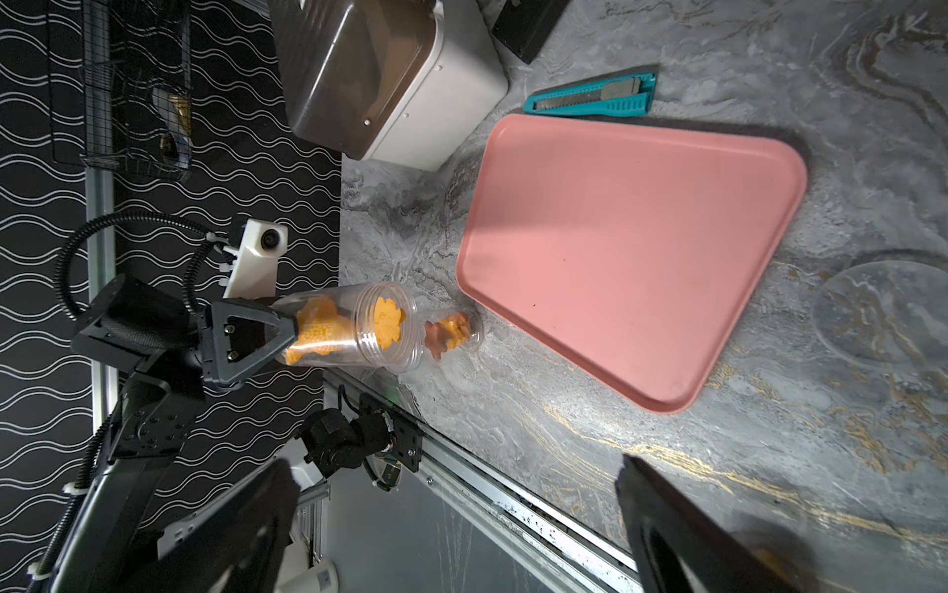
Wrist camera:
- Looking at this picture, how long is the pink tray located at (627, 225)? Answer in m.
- 0.313 m
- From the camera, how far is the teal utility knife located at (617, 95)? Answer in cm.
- 31.0 cm
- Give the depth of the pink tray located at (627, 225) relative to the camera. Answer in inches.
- 12.5 in
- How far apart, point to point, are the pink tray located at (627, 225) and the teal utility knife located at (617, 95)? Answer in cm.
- 11.3 cm
